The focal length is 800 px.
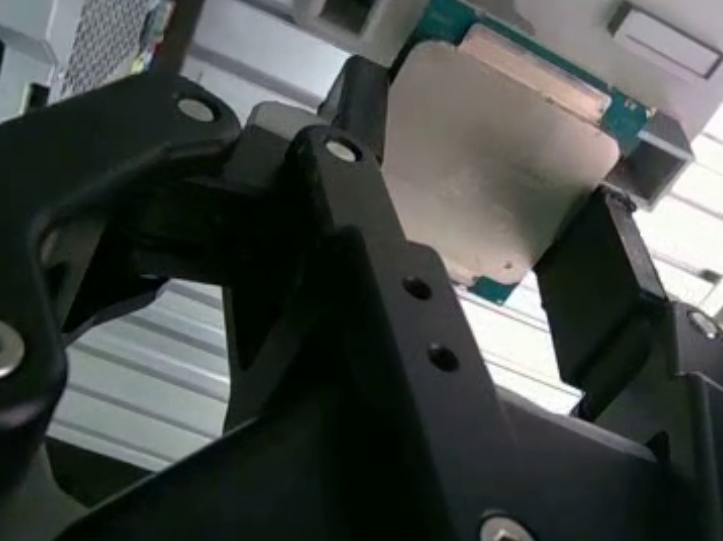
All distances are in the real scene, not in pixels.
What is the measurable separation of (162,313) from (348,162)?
0.444 meters

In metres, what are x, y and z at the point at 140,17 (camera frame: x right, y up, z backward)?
(-0.095, 0.109, -0.343)

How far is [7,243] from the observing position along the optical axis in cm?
7.3

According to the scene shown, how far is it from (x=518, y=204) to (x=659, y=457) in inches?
2.49

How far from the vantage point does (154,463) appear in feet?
2.031

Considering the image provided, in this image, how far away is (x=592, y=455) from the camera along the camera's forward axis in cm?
8.7

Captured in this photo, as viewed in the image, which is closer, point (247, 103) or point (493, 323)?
point (247, 103)

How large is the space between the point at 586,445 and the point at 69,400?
1.803ft

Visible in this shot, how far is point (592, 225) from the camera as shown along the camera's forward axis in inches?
5.58

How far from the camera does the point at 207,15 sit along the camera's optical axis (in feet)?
1.320

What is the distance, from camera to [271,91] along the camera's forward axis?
1.392 ft

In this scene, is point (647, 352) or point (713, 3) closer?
point (647, 352)

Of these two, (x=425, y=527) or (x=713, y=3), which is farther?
(x=713, y=3)

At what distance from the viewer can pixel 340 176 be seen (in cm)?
10.2

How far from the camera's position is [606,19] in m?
0.373

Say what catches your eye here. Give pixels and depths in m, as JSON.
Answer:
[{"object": "cpu", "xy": [491, 152], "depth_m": 0.140}]

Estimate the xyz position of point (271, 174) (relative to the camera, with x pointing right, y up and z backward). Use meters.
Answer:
(-0.012, 0.013, -0.109)

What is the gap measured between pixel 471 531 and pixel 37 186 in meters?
0.052
